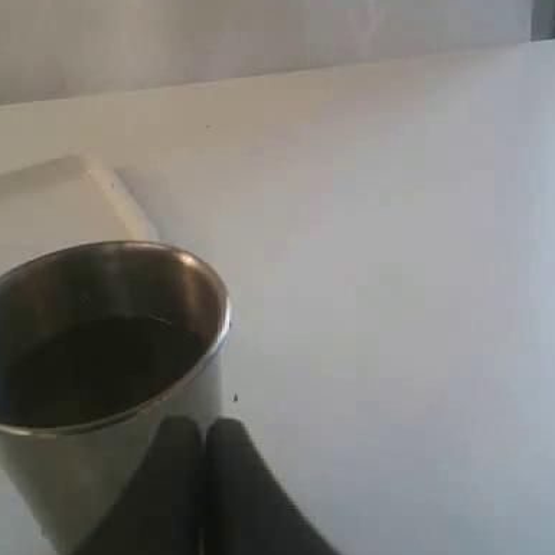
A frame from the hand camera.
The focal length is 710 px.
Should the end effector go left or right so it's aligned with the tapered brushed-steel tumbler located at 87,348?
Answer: Should be left.
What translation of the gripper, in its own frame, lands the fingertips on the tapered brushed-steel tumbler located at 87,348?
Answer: The gripper should go 39 mm to the left, 34 mm down and 139 mm forward.
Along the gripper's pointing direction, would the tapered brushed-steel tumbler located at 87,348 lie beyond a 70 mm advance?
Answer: Yes
